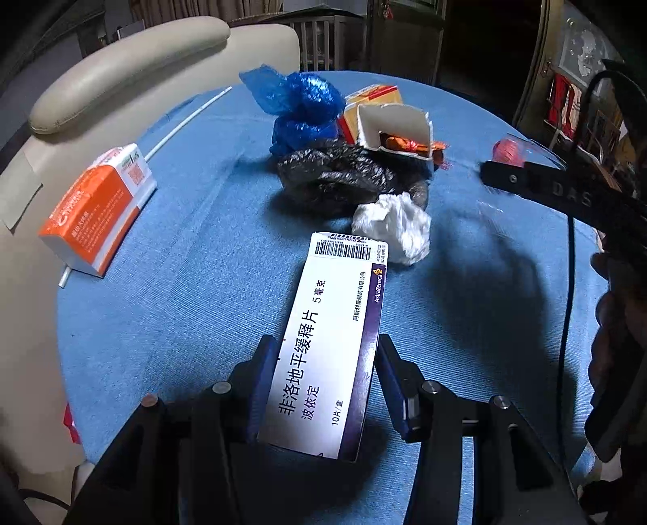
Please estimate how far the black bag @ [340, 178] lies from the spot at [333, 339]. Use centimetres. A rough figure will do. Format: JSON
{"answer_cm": 10}
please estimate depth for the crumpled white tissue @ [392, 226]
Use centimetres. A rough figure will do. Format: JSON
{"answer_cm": 14}
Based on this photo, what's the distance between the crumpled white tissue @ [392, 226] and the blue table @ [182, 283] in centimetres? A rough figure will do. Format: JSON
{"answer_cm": 16}
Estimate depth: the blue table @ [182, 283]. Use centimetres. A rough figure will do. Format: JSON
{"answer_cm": 17}
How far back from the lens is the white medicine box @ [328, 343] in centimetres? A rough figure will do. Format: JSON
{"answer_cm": 11}
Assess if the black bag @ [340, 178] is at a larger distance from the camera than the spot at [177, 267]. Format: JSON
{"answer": false}
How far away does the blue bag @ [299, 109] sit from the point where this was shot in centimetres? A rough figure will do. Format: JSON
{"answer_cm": 17}
